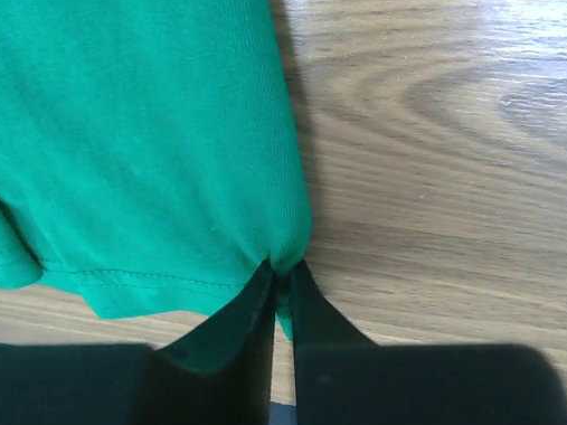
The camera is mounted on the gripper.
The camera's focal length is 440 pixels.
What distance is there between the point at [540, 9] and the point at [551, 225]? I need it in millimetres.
Close to 59 millimetres.

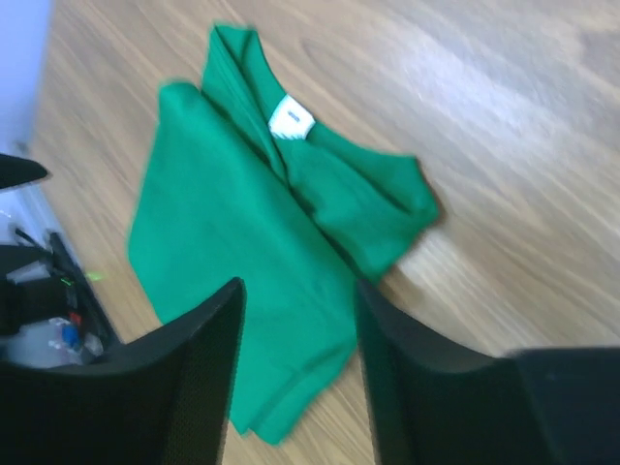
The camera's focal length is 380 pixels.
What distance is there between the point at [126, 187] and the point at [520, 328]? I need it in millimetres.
Close to 382 millimetres.

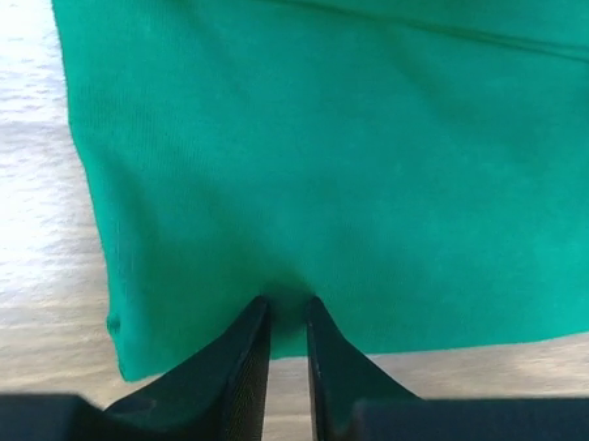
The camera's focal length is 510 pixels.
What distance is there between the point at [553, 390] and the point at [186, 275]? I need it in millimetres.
Close to 153 millimetres.

